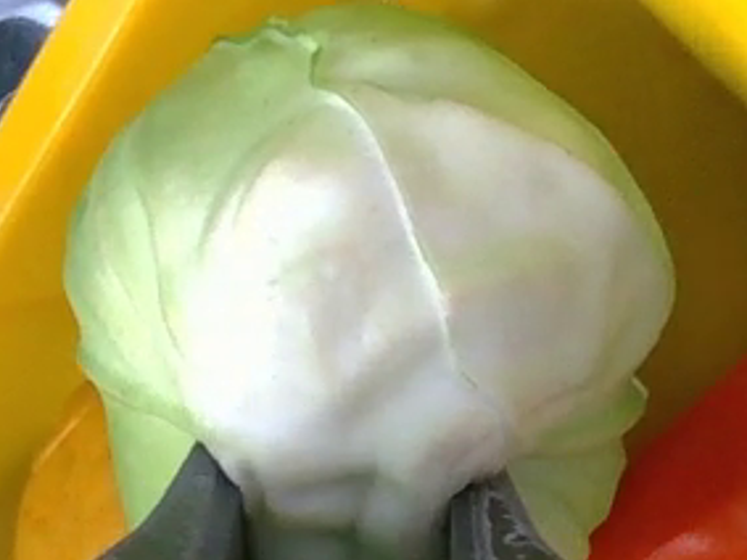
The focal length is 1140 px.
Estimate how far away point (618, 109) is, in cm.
20.5
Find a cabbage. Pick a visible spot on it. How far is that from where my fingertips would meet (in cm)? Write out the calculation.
Where the fingertips would meet: at (369, 464), depth: about 14.9 cm
Cabbage: at (368, 281), depth: about 12.0 cm
Forward = object depth - fingertip depth = 12.0 - 14.9 = -2.9 cm
Right of the fingertips: about 0.1 cm
Down from the fingertips: about -2.3 cm
Distance = sqrt(forward^2 + right^2 + down^2) = sqrt((-2.9)^2 + 0.1^2 + (-2.3)^2) = 3.7 cm
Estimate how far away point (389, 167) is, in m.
0.124
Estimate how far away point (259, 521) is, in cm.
12.4
